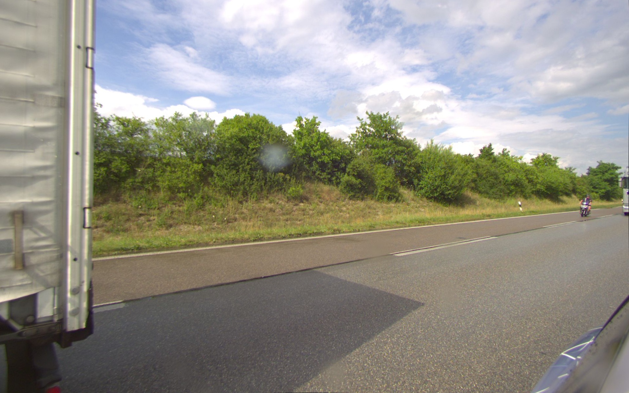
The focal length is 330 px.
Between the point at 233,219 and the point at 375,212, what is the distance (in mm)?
10604

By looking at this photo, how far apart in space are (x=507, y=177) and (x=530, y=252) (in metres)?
38.3

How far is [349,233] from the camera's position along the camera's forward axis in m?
11.7

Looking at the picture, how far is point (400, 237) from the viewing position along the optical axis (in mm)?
11173

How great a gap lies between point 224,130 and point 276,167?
13.6 ft

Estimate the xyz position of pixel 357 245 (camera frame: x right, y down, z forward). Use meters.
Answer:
(1.33, 1.44, 9.20)

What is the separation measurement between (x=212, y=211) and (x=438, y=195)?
21748mm

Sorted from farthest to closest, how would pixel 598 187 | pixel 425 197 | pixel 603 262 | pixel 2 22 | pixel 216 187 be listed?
1. pixel 598 187
2. pixel 425 197
3. pixel 216 187
4. pixel 603 262
5. pixel 2 22

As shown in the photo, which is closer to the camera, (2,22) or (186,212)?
(2,22)

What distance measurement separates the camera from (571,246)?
9304 millimetres

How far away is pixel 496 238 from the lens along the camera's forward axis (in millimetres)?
10977

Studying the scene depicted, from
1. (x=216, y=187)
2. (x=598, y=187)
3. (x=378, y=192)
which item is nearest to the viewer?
(x=216, y=187)

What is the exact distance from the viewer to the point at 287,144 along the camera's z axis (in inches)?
836

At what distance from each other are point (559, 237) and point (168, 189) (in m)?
16.5

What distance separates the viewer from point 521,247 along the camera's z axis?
363 inches

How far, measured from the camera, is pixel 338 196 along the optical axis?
22592 millimetres

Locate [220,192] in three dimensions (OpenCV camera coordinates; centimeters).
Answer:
(-481, -1, 1747)

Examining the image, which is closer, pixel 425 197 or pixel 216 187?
pixel 216 187

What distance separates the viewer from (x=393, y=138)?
30.7 m

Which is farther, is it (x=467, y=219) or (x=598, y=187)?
(x=598, y=187)

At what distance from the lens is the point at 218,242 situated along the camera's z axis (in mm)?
9451

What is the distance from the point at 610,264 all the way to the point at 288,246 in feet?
24.2

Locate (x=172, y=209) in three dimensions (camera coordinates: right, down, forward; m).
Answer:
(-6.36, 0.73, 14.97)
